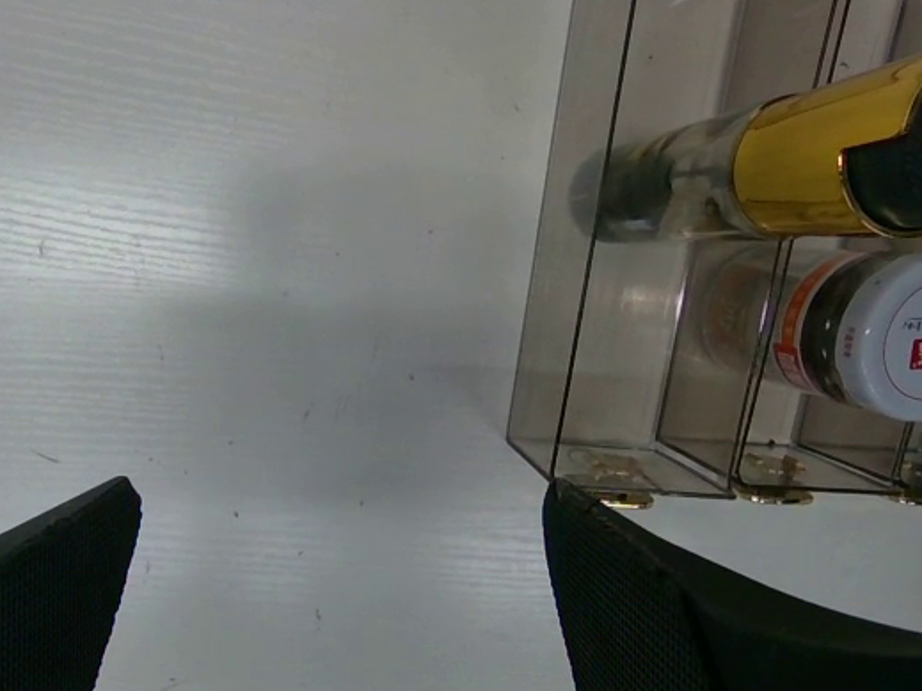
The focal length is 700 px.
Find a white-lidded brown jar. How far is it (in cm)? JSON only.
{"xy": [851, 336], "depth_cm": 25.0}
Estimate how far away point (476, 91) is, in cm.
29.8
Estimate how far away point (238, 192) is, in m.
0.292
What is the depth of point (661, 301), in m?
0.333
